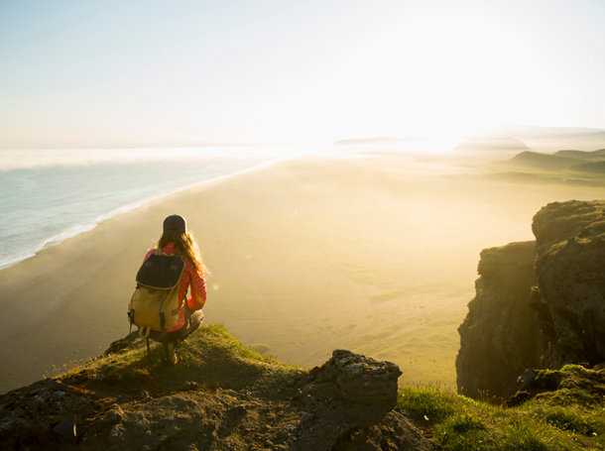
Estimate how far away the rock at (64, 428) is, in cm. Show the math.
Edge pixels: (71, 415), (71, 441)
True span ≈ 28.4 cm
Span in the image = 441 − 415 = 26 px
Focal length ≈ 320 px
Distance from the camera = focal length × true span / span in the image = 320 × 28.4 / 26 = 349.5 cm
